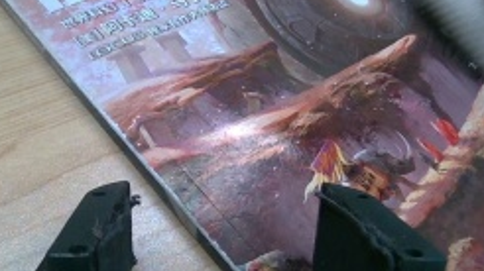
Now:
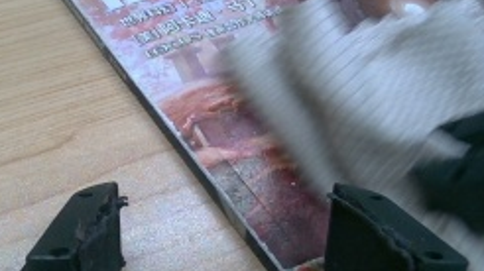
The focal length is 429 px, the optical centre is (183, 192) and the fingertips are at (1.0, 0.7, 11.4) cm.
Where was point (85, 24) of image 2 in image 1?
[24, 28]
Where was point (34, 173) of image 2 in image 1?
out of view
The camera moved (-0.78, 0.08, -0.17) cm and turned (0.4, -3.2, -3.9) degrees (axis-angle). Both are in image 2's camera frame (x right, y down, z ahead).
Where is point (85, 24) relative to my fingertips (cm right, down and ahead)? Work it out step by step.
Same point in image 1: (24, 28)
Lens distortion: small
Without the rotation = (24, 28) rotated by (-0.4, 3.2, 3.9) degrees = (62, 25)
Parallax in x = 62 - 85 = -23 px
Pixels from centre = 62 - 183 = -121 px
Depth = (focal length · move right - pixels from centre · move ahead) / parallax = (429 · (-0.78) - (-121) · (-0.17)) / (-23) = (-334.62 - 20.57) / (-23) = -355.19 / (-23) = 15.4 cm
Right of the camera = (x - centre x) · depth / focal length = (85 - 183) · 15.4 / 429 = -3.5 cm
Down from the camera = (y - centre y) · depth / focal length = (24 - 192) · 15.4 / 429 = -6.0 cm
From the fingertips = (right, down, depth) - fingertips = (-3.5, -6.0, 15.4) - (1.0, 0.7, 11.4) = (-4.5, -6.7, 4.0) cm
Between the fingers? no
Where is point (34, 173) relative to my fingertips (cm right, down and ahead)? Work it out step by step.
Same point in image 1: out of view, so can't triangulate
Depth ≈ 11.9 cm
Right of the camera = (x - centre x) · depth / focal length = (34 - 183) · 11.9 / 429 = -4.1 cm
Down from the camera = (y - centre y) · depth / focal length = (173 - 192) · 11.9 / 429 = -0.5 cm
From the fingertips = (right, down, depth) - fingertips = (-4.1, -0.5, 11.9) - (1.0, 0.7, 11.4) = (-5.1, -1.2, 0.5) cm
Between the fingers? no
